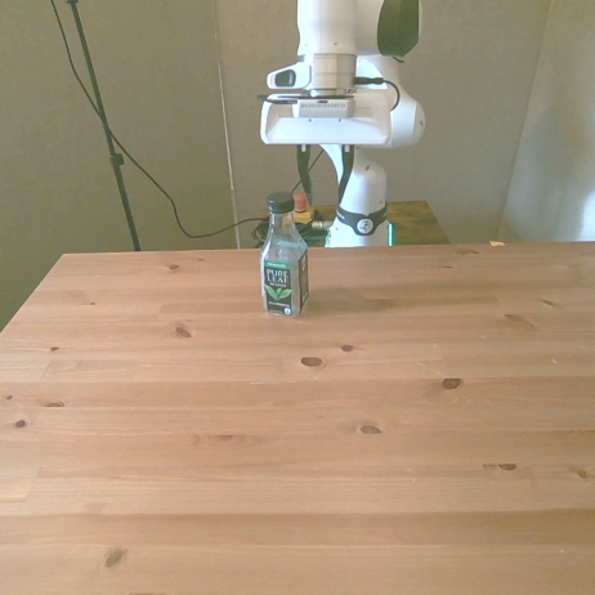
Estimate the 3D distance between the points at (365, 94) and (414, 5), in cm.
14.8
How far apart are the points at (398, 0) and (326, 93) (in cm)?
16.8
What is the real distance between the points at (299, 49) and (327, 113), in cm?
9.7
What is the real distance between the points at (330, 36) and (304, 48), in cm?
3.9
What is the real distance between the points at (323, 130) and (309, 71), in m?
0.087
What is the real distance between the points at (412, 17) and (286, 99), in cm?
21.8
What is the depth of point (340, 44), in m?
0.695
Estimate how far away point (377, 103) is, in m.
0.733
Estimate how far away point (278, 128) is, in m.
0.765
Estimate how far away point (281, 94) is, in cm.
73.9
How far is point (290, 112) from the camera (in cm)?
75.7
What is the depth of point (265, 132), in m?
0.769
